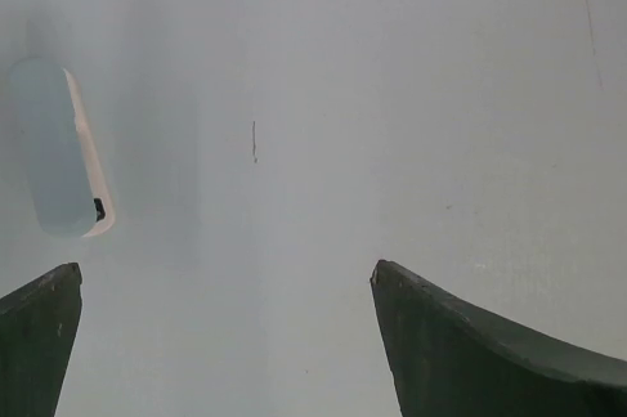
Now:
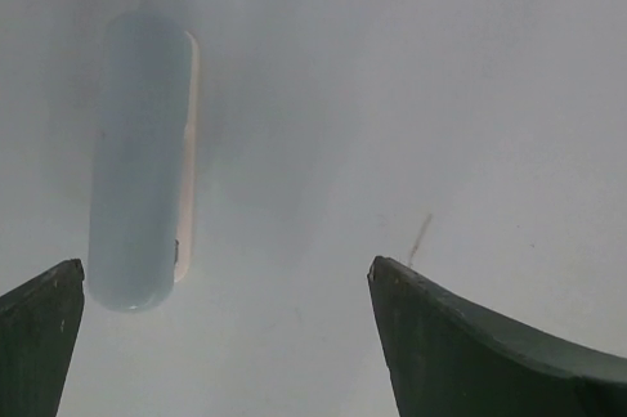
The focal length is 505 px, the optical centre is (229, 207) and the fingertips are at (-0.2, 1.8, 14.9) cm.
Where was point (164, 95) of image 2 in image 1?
[56, 101]
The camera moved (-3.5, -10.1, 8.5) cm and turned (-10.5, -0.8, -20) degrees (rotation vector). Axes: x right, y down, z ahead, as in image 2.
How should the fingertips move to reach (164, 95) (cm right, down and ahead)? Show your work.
Match in image 1: (56, 101)
Lens distortion: small
Corrected for the turn = (56, 101) rotated by (10.5, 0.8, 20) degrees = (118, -55)
Parallax in y = -55 - 95 = -150 px
Pixels from centre = -55 - 207 = -262 px
Depth = (focal length * move down - pixels from centre * move ahead) / parallax = (505 * (-10.1) - (-262) * 8.5) / (-150) = (-5100.5 - (-2227)) / (-150) = -2873.5 / (-150) = 19.2 cm
Right of the camera = (x - centre x) * depth / focal length = (164 - 229) * 19.2 / 505 = -2.5 cm
Down from the camera = (y - centre y) * depth / focal length = (95 - 207) * 19.2 / 505 = -4.3 cm
From the fingertips = (right, down, depth) - fingertips = (-2.5, -4.3, 19.2) - (-0.2, 1.8, 14.9) = (-2.3, -6.1, 4.3) cm
Would the fingertips close on that exact spot? no
